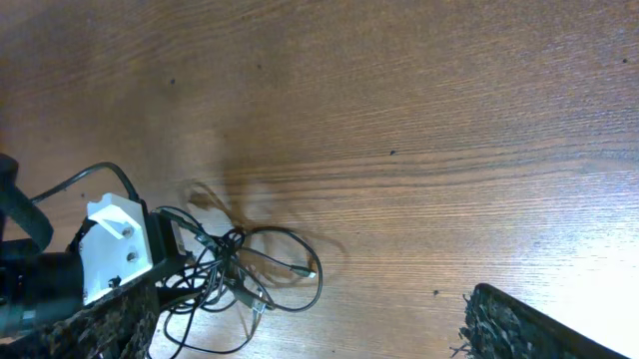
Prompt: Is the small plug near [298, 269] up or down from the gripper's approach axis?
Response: down

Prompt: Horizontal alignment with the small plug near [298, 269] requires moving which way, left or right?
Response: left

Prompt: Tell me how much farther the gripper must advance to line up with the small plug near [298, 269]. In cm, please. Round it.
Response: 20

